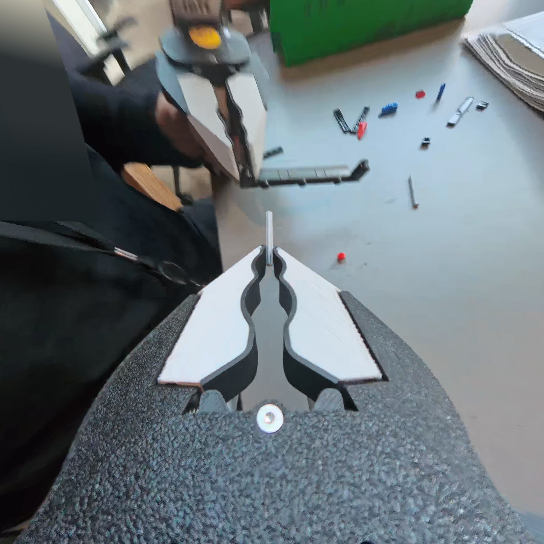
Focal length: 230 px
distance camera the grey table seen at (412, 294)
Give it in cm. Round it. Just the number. 18
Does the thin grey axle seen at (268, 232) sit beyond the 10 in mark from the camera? No
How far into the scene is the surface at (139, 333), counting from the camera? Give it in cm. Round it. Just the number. 21
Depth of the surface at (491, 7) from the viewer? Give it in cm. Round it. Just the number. 33
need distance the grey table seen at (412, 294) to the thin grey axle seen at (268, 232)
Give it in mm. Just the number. 128
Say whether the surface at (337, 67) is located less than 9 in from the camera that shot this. No
